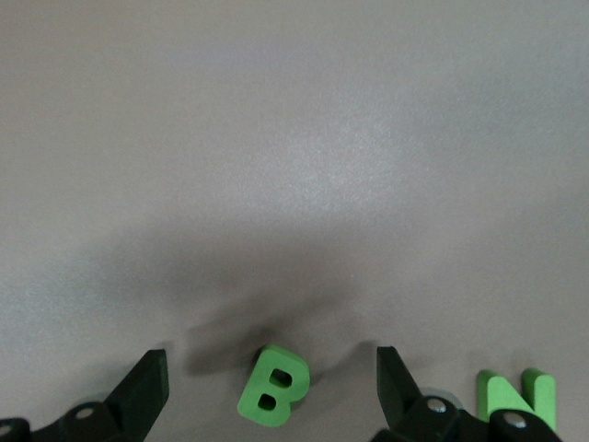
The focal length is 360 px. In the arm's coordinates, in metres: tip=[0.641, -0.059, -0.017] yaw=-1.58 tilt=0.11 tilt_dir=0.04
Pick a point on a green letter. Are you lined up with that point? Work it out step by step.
Green letter: pixel (279, 382)
Where the gripper would land: (273, 352)
Gap right in the picture ≈ 0.003 m
Gap up in the picture ≈ -0.009 m
Picture right, in the arm's axes = (cos(yaw), sin(yaw)) = (cos(-1.58), sin(-1.58)) = (-0.009, -1.000)
Picture up, in the arm's axes = (-sin(yaw), cos(yaw)) = (1.000, -0.009)
Move = gap right × picture right + gap up × picture up = 0.003 × (-0.009, -1.000) + (-0.009) × (1.000, -0.009) = (-0.009, -0.003) m
Goal = tip + move = (0.641, -0.059) + (-0.009, -0.003) = (0.632, -0.062) m
Distance to move = √((-0.009)² + (-0.003)²) = 0.009 m
Lined up (within 0.02 m)? 0.009 < 0.02, so yes
